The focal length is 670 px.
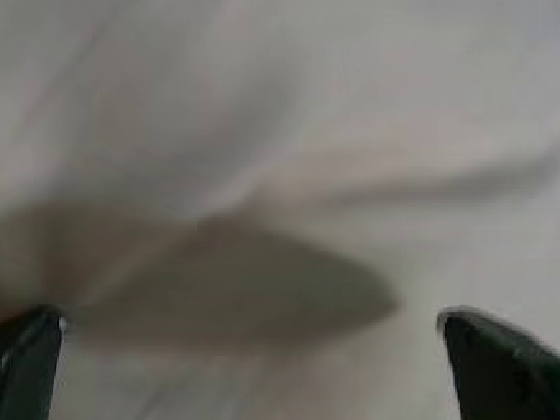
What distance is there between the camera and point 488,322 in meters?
0.109

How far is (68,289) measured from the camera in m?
0.099

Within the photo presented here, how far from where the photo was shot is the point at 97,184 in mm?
96

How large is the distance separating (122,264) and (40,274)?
0.043ft

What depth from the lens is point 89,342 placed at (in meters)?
0.102

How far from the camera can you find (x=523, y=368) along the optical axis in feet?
0.293

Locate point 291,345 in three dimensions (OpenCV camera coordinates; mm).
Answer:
(2, 23, 112)

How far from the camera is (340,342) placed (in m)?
0.115

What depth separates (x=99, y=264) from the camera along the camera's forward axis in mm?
100

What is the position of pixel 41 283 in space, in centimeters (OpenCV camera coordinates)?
(-3.4, 1.0, 9.3)

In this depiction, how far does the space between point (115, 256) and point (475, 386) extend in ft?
0.188

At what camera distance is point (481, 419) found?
0.327 feet

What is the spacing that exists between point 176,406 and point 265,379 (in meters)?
0.015

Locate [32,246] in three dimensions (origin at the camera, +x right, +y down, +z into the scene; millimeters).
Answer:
(-35, 5, 92)

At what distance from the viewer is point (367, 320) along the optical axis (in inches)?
4.60
